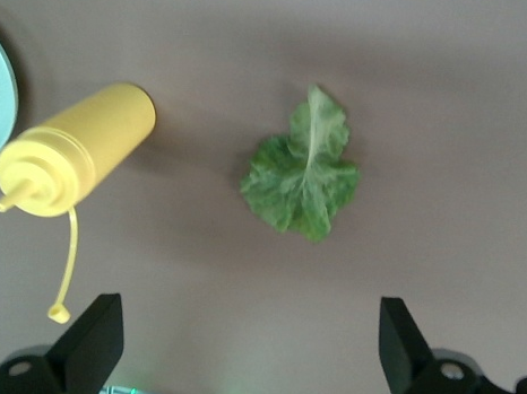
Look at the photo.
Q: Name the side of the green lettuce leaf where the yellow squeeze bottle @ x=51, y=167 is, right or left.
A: left
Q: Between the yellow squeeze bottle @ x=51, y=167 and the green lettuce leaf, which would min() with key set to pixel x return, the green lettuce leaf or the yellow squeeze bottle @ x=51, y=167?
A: the yellow squeeze bottle
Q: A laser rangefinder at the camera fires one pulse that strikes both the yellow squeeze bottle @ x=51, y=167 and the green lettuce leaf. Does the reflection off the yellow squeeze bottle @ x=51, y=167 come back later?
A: no
